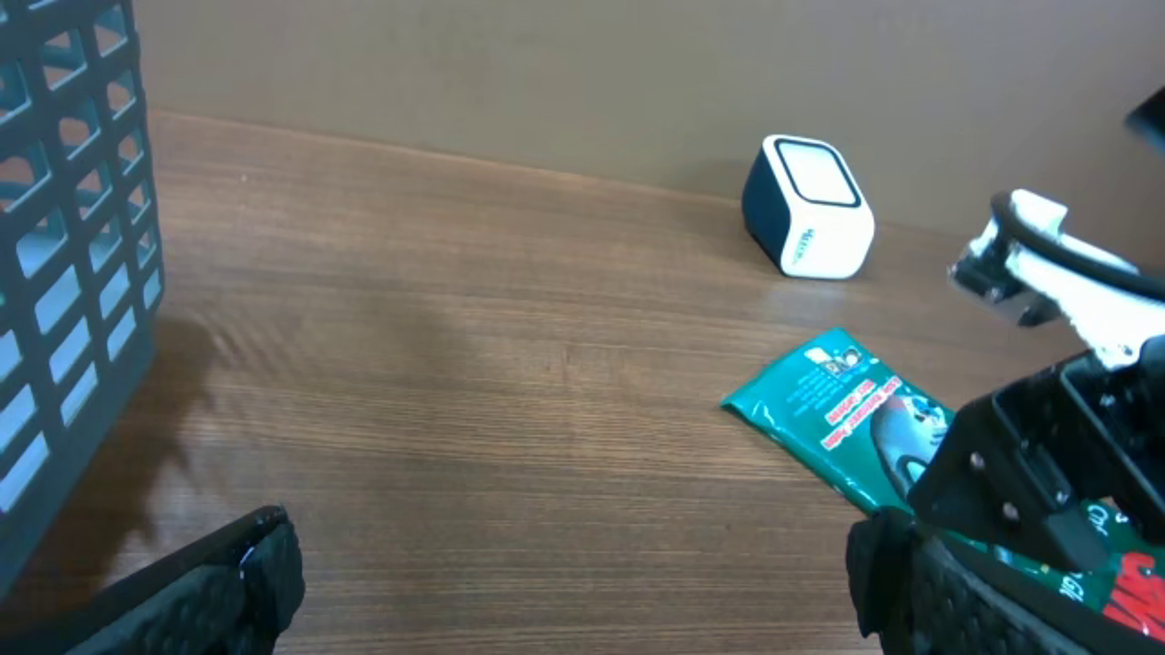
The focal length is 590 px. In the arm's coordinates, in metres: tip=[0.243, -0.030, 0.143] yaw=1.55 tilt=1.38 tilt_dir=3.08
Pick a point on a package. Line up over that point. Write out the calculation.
Package: at (860, 424)
Spot straight below the gripper: below the picture
Gap right in the picture ≈ 0.209 m
Gap up in the picture ≈ 0.207 m
Picture right, in the arm's axes = (cos(yaw), sin(yaw)) = (cos(1.55), sin(1.55)) = (0.021, 1.000)
Picture up, in the arm's axes = (-sin(yaw), cos(yaw)) = (-1.000, 0.021)
Move = gap right × picture right + gap up × picture up = 0.209 × (0.021, 1.000) + 0.207 × (-1.000, 0.021) = (-0.203, 0.213) m
Goal = tip + move = (0.243, -0.030) + (-0.203, 0.213) = (0.040, 0.183) m
Distance to move = √((-0.203)² + 0.213²) = 0.294 m
Lined up before moving (within 0.02 m)? 0.294 ≥ 0.02, so no
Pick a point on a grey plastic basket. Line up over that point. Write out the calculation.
Grey plastic basket: at (82, 279)
Spot straight below the gripper: below the picture
Gap right in the picture ≈ -0.185 m
Gap up in the picture ≈ 0.138 m
Picture right, in the arm's axes = (cos(yaw), sin(yaw)) = (cos(1.55), sin(1.55)) = (0.021, 1.000)
Picture up, in the arm's axes = (-sin(yaw), cos(yaw)) = (-1.000, 0.021)
Move = gap right × picture right + gap up × picture up = -0.185 × (0.021, 1.000) + 0.138 × (-1.000, 0.021) = (-0.142, -0.182) m
Goal = tip + move = (0.243, -0.030) + (-0.142, -0.182) = (0.101, -0.212) m
Distance to move = √((-0.142)² + (-0.182)²) = 0.231 m
Lined up before moving (within 0.02 m)? 0.231 ≥ 0.02, so no
